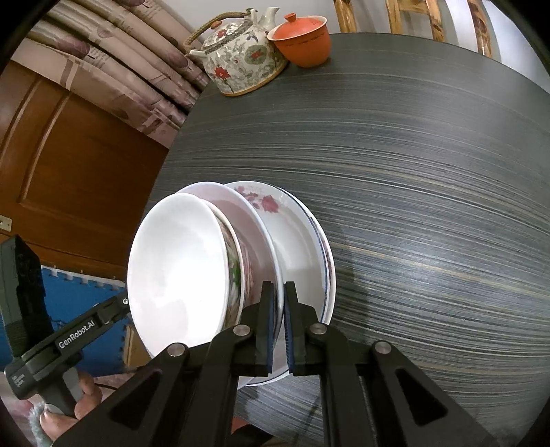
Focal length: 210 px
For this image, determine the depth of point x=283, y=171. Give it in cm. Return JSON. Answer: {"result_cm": 21.5}
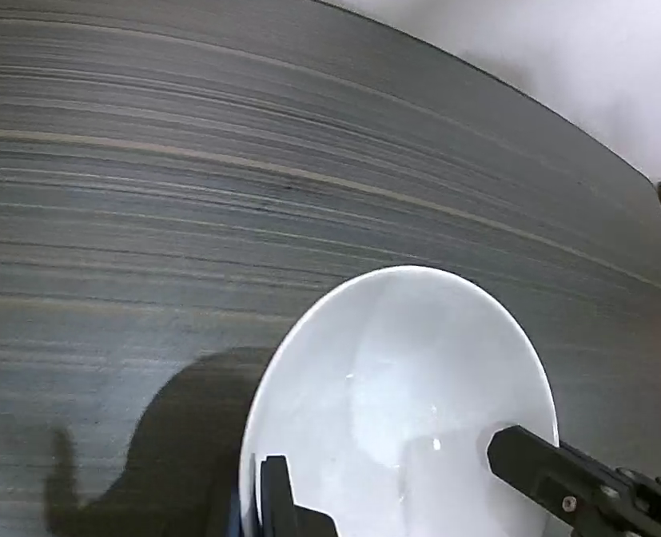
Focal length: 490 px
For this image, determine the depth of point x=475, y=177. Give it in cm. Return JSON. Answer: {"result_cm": 32.4}
